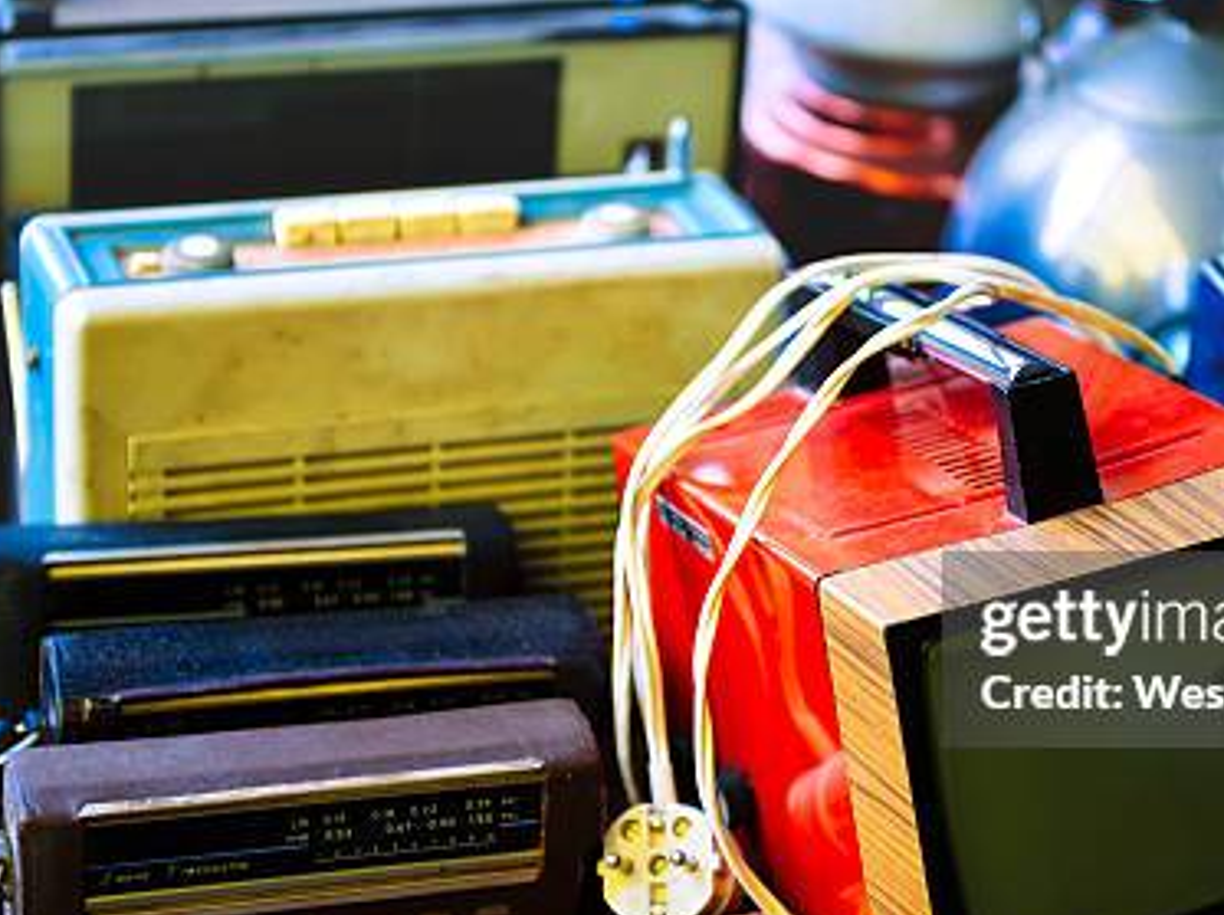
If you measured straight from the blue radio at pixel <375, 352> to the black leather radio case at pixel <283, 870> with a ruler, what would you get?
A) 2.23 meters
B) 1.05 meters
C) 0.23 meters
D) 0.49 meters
C
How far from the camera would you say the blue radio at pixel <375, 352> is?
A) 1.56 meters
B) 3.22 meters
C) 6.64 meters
A
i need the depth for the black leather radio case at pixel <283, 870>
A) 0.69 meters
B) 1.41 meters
B
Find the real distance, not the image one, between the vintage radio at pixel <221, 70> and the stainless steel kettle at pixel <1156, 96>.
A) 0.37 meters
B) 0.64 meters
A
